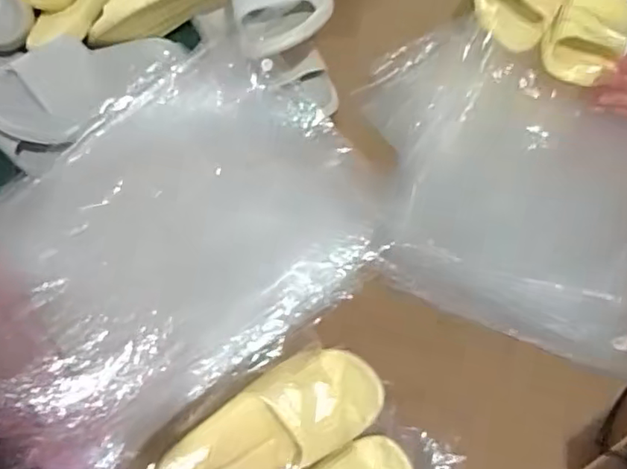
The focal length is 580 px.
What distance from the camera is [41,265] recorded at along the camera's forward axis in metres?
0.592

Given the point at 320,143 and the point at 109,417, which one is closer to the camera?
the point at 109,417

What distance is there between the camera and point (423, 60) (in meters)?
0.775

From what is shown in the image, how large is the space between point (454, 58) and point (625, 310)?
37.2 cm

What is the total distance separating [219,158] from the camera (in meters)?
0.626

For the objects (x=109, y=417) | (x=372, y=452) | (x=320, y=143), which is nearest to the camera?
(x=109, y=417)

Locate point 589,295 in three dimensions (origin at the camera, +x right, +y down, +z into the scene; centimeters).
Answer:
(30.0, 6.8, 64.1)

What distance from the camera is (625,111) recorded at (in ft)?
2.348

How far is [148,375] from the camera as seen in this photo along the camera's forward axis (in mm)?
533

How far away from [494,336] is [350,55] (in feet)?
1.586

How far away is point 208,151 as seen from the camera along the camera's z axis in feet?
2.066

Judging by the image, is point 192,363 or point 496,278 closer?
point 192,363

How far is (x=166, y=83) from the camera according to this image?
66.7 cm

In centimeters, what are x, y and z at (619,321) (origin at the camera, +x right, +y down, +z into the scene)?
(32.7, 9.5, 62.9)

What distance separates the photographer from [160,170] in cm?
62.7

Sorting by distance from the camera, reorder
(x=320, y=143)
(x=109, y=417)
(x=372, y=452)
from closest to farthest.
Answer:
(x=109, y=417), (x=372, y=452), (x=320, y=143)

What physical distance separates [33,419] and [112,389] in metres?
0.072

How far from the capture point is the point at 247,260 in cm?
58.8

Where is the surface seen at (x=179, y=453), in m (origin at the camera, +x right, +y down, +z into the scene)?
(-0.132, 0.215, 0.551)

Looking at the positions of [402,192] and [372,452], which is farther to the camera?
[402,192]

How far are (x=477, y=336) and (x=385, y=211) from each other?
16.7 centimetres

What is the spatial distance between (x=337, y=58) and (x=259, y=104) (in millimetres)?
282

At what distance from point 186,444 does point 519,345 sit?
361 millimetres
